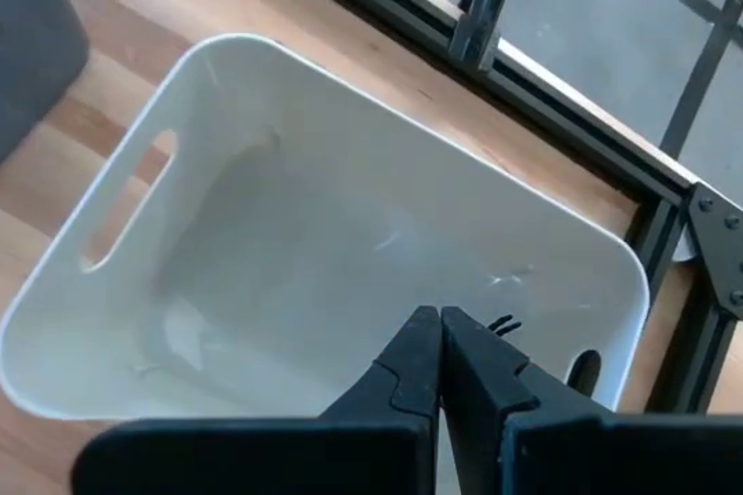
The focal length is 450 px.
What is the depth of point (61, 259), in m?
0.14
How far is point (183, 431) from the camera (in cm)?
3.4
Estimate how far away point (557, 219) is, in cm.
18.2
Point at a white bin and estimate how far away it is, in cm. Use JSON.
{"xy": [324, 220], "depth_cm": 23.3}
